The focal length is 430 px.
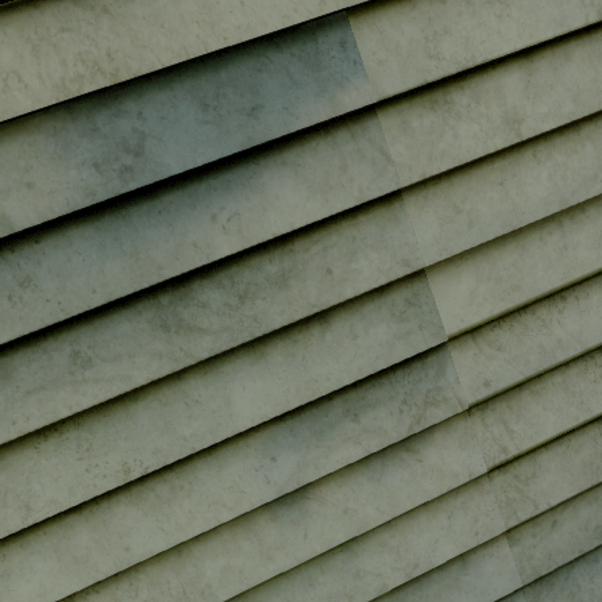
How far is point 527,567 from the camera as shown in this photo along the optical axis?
1586mm

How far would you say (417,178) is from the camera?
1.32 metres

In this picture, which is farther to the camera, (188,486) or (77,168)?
(188,486)

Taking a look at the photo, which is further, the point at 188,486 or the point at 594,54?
the point at 594,54

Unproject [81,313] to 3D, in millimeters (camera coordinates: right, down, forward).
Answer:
(-602, 37, 1149)

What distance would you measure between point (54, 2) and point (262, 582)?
174 centimetres

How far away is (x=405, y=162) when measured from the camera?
1314 mm

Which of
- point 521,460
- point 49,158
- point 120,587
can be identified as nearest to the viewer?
point 49,158

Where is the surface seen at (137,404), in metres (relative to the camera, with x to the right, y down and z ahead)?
(-0.47, 0.30, 1.21)

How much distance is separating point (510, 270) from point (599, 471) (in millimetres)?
849

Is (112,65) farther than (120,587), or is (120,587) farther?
(120,587)

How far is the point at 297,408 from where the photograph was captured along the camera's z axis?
133 centimetres

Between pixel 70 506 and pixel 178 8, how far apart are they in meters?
1.38

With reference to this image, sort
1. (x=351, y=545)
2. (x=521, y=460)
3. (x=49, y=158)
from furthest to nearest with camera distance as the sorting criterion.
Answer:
(x=521, y=460)
(x=351, y=545)
(x=49, y=158)

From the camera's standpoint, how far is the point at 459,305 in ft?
4.62

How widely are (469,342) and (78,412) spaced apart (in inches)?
47.9

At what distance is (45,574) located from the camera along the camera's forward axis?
3.88 feet

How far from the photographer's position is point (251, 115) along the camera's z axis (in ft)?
3.92

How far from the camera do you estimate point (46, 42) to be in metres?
1.07

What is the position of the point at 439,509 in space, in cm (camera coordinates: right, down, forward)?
(47, 72, 148)

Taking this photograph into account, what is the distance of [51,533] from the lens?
3.88 feet

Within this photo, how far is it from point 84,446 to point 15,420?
19 cm

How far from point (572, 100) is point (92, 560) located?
2.02 meters
